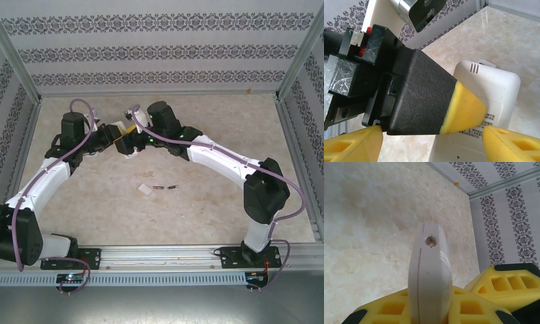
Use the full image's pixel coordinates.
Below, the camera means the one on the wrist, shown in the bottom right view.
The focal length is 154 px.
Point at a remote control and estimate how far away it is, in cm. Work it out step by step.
Location: (430, 271)
Opposite edges: (408, 276), (451, 276)
Apparent size = 451 − 408 = 43 px
True size ≈ 1.7 cm
Depth = focal length × true size ÷ apparent size = 154 × 1.7 ÷ 43 = 6.1 cm
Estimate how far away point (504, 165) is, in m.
0.656
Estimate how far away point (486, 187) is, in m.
0.814
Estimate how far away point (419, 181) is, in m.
0.481
